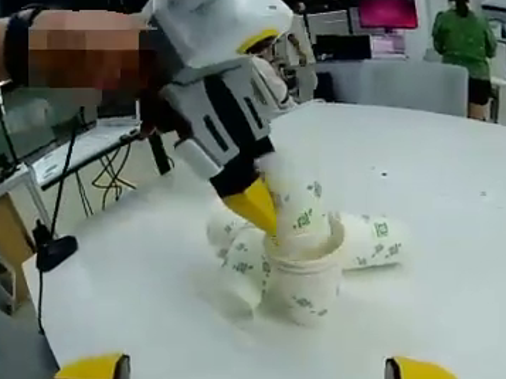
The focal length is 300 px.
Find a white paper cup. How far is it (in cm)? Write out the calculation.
Location: (305, 287)
Endpoints: (272, 276), (340, 270)
Size in the image = √((340 - 272)² + (276 - 270)²) = 68 px
Real size ≈ 6.3 cm
Depth = focal length · real size / size in the image = 300 · 6.3 / 68 = 27.8 cm
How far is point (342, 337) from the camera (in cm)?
27.0
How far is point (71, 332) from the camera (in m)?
0.321
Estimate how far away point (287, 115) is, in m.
1.088
